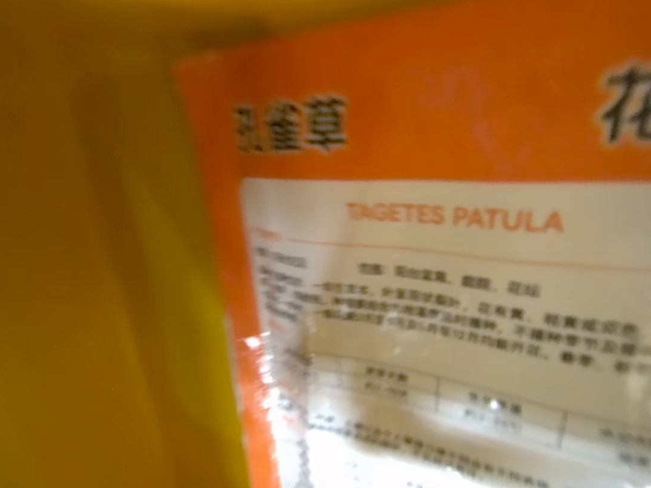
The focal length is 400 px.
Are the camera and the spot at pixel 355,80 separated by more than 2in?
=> Yes.
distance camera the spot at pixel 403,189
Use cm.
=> About 8.9cm.
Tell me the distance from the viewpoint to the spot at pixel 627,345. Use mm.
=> About 80mm.
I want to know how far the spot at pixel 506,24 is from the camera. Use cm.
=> About 7.4cm.
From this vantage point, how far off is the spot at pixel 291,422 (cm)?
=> About 12.1cm.
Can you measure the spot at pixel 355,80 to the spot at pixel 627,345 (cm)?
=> About 7.0cm.
